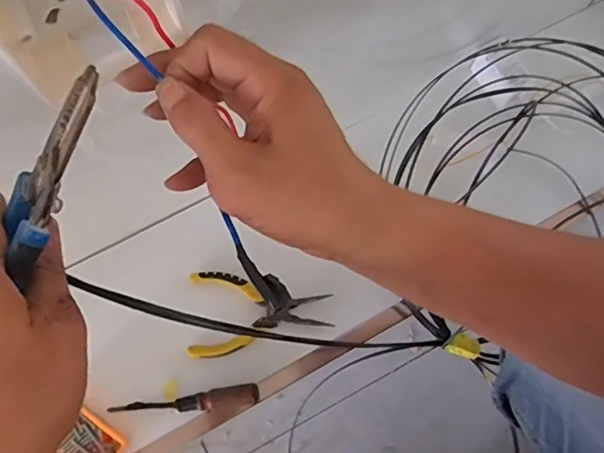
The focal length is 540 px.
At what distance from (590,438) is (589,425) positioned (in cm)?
1.1

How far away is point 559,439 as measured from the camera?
0.41m

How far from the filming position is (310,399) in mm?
737

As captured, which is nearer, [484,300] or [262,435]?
[484,300]

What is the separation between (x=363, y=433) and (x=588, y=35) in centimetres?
59.0

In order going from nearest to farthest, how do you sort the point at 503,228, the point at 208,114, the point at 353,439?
the point at 208,114
the point at 503,228
the point at 353,439

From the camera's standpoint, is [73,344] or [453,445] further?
[453,445]

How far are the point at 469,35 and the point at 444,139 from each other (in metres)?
0.13

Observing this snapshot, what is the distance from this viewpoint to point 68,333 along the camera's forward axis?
240 mm

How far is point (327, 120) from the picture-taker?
0.27 metres

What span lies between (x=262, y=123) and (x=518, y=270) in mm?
155

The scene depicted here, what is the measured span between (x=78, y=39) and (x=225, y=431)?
58.0 centimetres

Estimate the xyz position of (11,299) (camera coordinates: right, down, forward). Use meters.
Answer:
(-0.125, 0.032, 0.232)

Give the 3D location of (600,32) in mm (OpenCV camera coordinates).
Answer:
(371, -241, 670)

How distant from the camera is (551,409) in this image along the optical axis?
0.41 meters

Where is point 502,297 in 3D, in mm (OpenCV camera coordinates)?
(110, 39, 295)

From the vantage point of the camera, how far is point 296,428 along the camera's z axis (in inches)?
28.81

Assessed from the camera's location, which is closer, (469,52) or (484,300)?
(484,300)

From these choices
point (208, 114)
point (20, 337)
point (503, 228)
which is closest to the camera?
point (20, 337)

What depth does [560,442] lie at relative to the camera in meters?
0.41

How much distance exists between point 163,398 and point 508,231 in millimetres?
411

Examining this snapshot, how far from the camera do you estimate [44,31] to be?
291mm

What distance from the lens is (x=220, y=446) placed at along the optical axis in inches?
28.73
